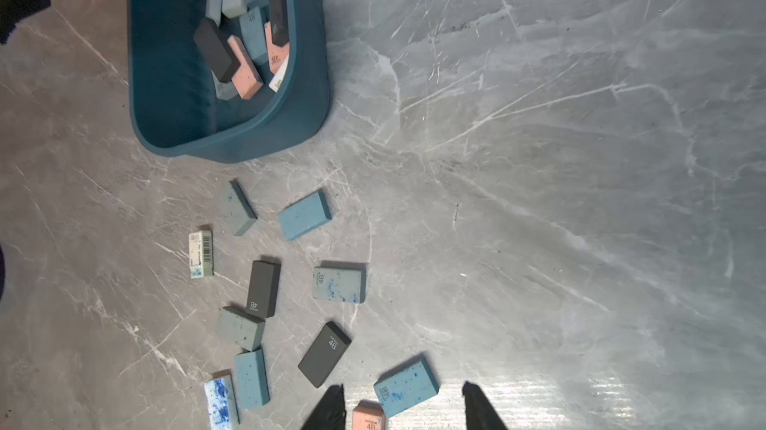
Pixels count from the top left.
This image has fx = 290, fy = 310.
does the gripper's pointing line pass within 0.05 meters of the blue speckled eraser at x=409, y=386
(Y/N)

N

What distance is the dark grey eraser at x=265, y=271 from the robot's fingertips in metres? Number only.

0.206

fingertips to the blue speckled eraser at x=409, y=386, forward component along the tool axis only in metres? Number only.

0.083

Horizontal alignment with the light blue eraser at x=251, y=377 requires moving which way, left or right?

left

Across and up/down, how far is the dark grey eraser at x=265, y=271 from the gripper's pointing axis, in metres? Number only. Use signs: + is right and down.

-0.125, 0.054

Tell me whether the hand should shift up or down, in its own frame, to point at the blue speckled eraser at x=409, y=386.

down

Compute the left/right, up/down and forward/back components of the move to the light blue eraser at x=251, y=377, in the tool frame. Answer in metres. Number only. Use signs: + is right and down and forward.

-0.137, 0.132, 0.114

